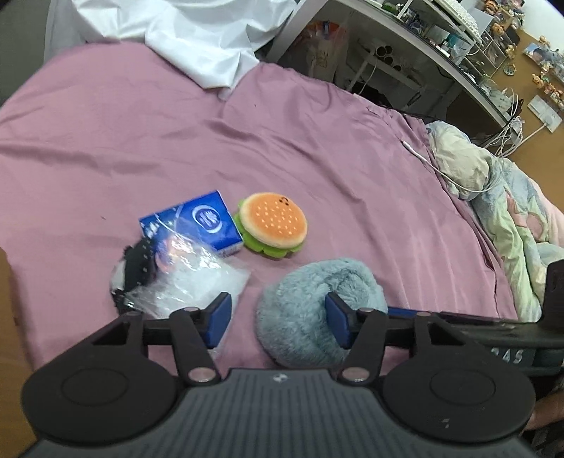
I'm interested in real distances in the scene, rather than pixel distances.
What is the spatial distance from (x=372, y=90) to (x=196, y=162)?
1034 millimetres

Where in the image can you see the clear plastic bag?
(190, 285)

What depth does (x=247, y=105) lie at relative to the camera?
35.2 centimetres

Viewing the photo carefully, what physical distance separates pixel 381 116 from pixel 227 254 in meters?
0.517

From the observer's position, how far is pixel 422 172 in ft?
1.578

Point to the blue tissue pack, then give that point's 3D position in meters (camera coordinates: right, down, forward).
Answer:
(197,222), at (-0.065, -0.010, 0.201)

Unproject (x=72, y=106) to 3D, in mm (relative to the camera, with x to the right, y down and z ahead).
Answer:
(-282, -176, 241)

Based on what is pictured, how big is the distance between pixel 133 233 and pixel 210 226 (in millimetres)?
70

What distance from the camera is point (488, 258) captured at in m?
0.390

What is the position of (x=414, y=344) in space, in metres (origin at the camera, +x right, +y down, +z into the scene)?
(0.044, 0.036, 0.073)

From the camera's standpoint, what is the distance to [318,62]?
758 mm

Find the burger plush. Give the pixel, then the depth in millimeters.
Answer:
[271,225], 217 millimeters

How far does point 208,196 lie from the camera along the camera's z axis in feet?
0.711

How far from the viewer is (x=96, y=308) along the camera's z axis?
16.0 centimetres

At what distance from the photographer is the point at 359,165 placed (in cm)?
36.5

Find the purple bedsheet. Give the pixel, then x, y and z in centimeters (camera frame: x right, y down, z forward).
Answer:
[317, 141], at (5.3, -13.1, 34.7)

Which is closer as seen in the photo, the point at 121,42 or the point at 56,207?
the point at 56,207

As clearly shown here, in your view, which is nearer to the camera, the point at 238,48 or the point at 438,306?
the point at 438,306

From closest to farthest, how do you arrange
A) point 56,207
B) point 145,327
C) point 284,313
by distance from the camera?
point 145,327, point 284,313, point 56,207

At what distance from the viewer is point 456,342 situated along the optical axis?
6.6 centimetres

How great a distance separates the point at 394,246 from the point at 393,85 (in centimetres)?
104.5
